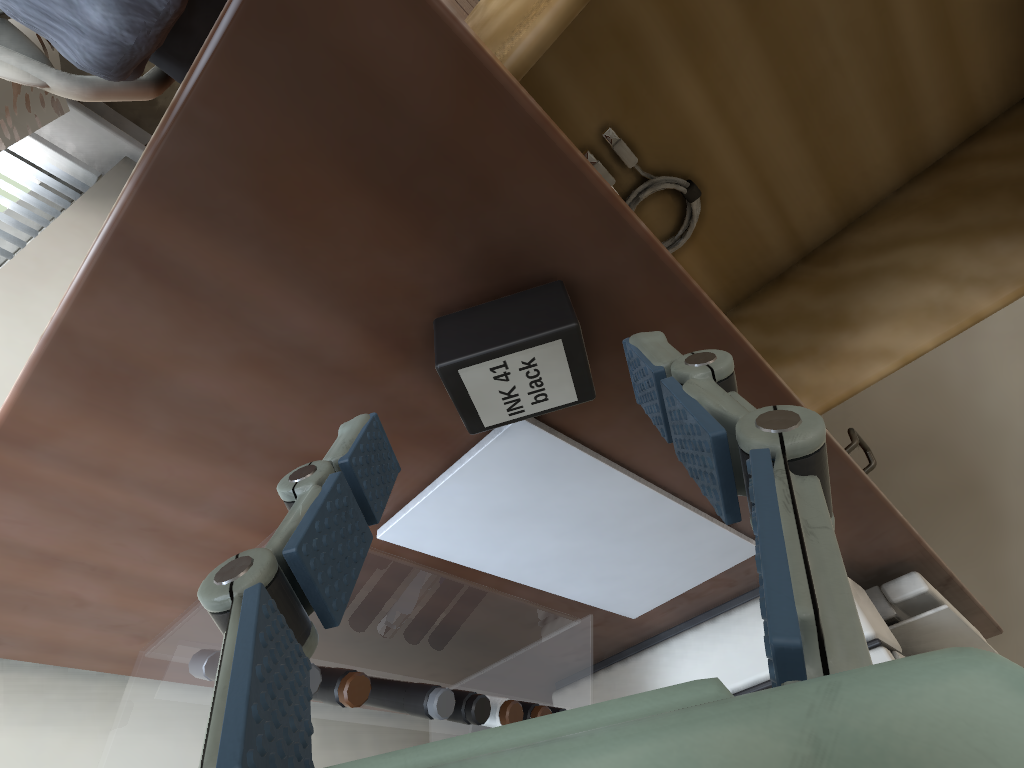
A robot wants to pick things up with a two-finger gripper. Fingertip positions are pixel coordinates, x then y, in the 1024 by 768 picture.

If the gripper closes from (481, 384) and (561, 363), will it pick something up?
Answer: No

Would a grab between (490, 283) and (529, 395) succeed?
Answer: Yes

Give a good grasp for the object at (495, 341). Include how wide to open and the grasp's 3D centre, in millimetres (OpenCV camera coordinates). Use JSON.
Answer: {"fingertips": [[412, 363], [610, 343]], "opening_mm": 86, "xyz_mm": [0, -13, 226]}

